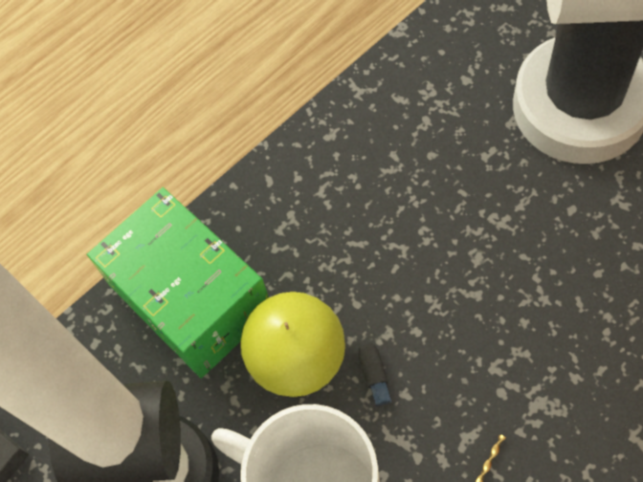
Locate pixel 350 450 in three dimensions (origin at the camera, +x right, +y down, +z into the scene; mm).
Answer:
(22, 156, 710)

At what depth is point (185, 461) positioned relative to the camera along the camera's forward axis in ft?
2.250

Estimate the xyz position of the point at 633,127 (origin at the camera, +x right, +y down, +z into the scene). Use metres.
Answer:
(0.253, -0.092, 0.780)

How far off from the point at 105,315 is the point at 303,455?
20.4 centimetres

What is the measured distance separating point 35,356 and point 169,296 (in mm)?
299

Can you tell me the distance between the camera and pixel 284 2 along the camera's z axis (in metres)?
1.700

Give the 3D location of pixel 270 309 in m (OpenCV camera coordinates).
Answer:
(-0.038, 0.050, 0.705)

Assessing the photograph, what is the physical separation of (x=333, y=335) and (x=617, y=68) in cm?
29.3

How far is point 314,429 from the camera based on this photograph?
67.6 centimetres

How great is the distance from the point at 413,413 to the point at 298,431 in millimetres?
105

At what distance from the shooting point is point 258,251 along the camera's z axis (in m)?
0.800

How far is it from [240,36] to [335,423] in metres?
1.148

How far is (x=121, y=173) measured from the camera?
158.1 centimetres

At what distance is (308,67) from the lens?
1.638 meters

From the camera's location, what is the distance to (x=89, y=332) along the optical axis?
0.782 m

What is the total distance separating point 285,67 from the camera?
1642mm

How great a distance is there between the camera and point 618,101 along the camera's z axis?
2.544ft

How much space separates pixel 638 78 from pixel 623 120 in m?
0.043
